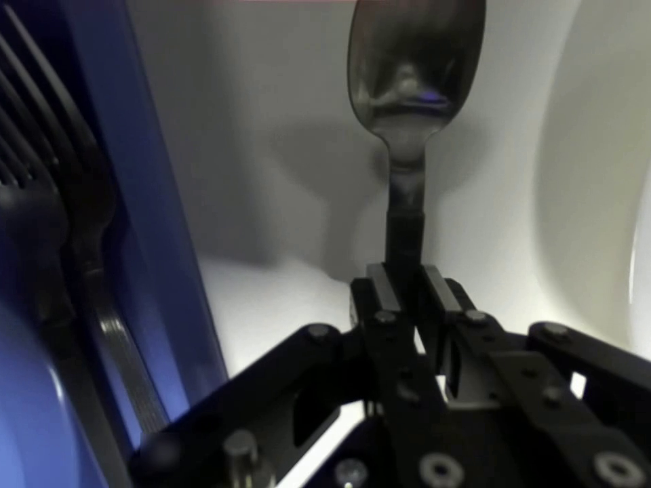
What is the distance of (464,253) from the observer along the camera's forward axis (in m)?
0.186

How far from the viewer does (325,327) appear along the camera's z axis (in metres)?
0.125

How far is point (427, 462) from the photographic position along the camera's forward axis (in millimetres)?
73

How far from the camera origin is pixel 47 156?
141mm

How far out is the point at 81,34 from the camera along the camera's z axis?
103 millimetres

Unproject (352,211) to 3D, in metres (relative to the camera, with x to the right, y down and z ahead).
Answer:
(0.010, -0.012, 0.173)

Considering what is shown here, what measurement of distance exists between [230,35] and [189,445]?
0.123 metres

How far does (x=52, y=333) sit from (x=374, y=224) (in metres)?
0.118

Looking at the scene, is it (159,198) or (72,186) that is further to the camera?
(72,186)

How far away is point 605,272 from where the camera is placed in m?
0.199

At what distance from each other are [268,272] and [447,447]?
10.9 cm

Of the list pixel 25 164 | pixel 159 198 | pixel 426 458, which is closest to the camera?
pixel 426 458

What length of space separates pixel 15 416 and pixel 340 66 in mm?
169

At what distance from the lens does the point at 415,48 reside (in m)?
0.141

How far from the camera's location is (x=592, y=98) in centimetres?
17.7

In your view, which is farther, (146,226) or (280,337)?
(280,337)

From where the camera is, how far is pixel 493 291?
193 millimetres

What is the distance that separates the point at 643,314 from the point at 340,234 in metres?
0.142

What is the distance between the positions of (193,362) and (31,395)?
0.246ft

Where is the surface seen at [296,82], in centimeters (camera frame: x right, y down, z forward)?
(-1.0, -5.5, 15.7)

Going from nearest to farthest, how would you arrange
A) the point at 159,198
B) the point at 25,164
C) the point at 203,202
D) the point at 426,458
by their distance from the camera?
1. the point at 426,458
2. the point at 159,198
3. the point at 25,164
4. the point at 203,202

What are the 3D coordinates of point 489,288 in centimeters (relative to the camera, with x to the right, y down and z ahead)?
(6.7, 1.8, 19.2)
